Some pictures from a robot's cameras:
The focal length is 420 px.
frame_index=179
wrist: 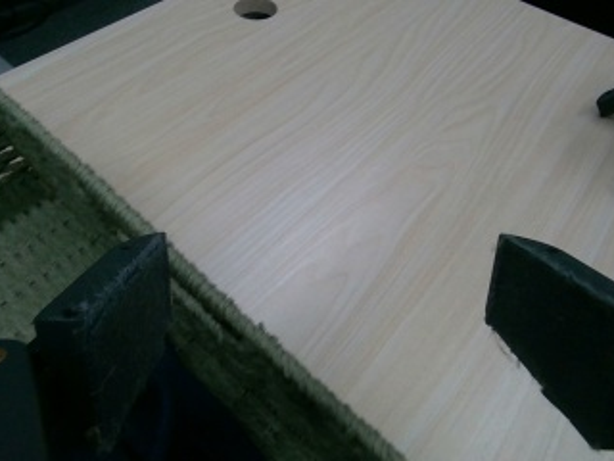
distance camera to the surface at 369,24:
46.8 centimetres.
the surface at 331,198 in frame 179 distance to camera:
32.4 centimetres.
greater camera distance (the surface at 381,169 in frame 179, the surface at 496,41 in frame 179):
The surface at 496,41 in frame 179.
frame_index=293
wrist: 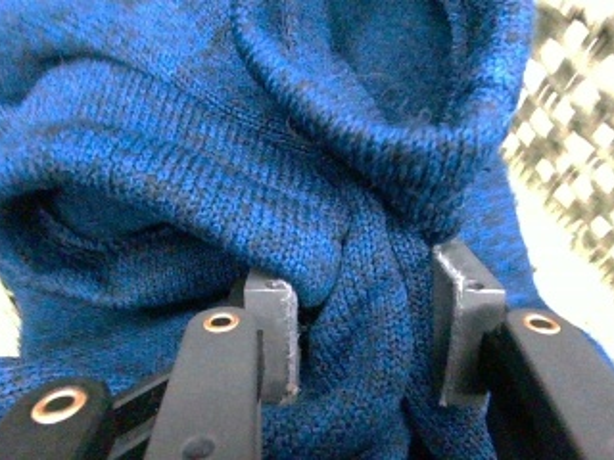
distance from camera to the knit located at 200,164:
8.3 centimetres.
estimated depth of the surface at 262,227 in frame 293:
8.1 centimetres.
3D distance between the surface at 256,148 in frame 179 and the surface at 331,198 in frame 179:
7.9 centimetres.
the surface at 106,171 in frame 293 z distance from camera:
7.8 centimetres.
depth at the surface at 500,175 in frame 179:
35.5 centimetres.
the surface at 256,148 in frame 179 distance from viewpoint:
34.8 centimetres.
